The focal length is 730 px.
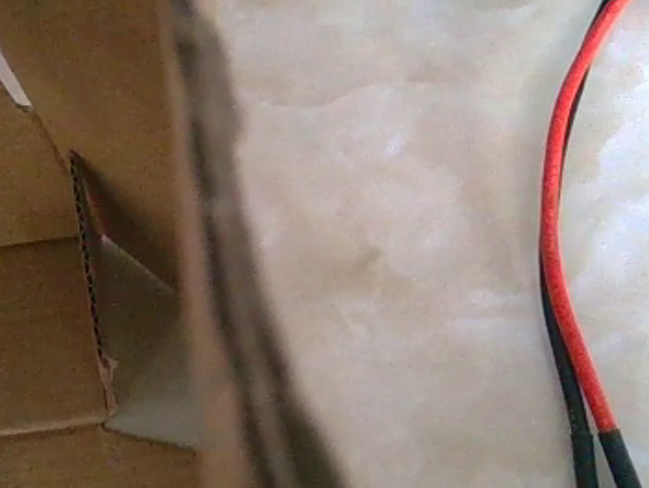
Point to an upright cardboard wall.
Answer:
[230, 281]

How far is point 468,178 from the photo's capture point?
183 millimetres

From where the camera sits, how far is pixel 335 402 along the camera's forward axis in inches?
6.54

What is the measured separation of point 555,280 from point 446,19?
0.257 feet

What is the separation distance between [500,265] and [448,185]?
0.02 m

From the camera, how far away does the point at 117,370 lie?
0.554 feet

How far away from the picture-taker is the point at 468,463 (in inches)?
6.28

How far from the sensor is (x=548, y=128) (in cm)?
18.6

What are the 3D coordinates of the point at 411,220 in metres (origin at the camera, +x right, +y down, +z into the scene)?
(0.020, -0.005, 0.180)

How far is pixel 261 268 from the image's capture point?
17.8cm

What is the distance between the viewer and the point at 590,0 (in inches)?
7.80

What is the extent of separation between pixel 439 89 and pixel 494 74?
1.4 centimetres

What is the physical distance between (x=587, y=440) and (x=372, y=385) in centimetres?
4.5

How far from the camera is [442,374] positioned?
0.17 metres

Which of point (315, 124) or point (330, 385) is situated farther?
point (315, 124)

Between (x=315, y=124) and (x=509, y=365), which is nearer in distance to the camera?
(x=509, y=365)

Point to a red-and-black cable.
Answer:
(566, 320)

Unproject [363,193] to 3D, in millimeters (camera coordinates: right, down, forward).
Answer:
(9, -12, 184)
